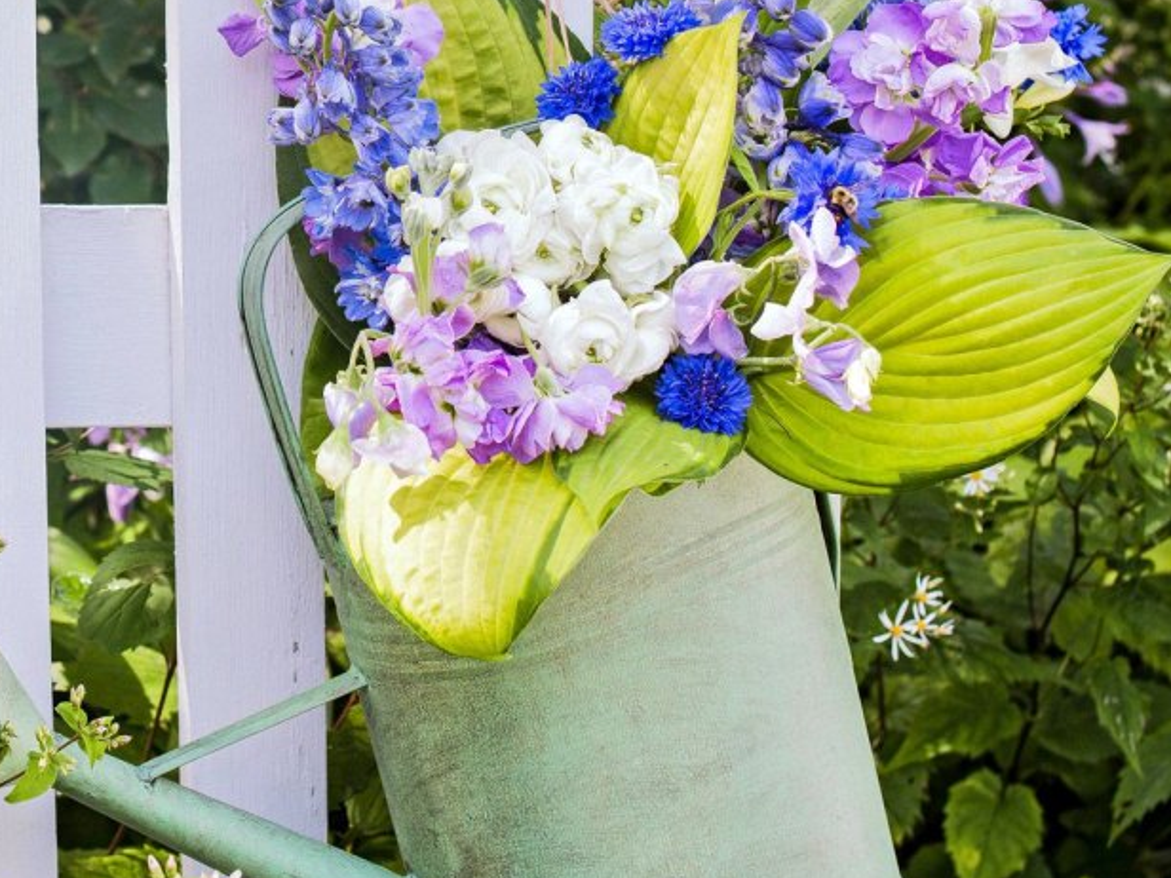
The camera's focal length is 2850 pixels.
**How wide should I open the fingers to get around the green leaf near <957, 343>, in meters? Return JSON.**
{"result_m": 0.108}

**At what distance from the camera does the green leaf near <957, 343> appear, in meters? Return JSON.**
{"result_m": 1.112}

